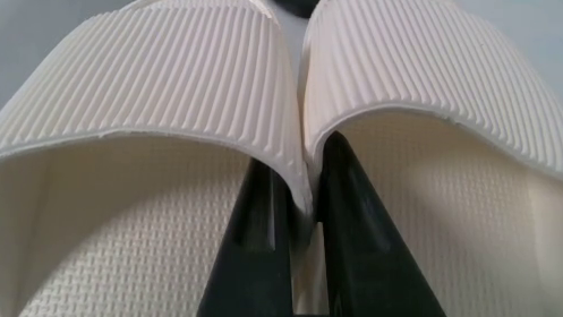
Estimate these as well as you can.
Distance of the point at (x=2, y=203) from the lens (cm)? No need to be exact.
11

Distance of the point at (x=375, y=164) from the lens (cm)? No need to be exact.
13

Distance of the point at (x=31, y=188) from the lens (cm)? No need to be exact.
12

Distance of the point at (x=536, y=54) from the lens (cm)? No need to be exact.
26

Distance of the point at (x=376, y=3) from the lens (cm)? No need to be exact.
14

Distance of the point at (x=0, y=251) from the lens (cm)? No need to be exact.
11

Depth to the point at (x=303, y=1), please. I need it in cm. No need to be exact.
28

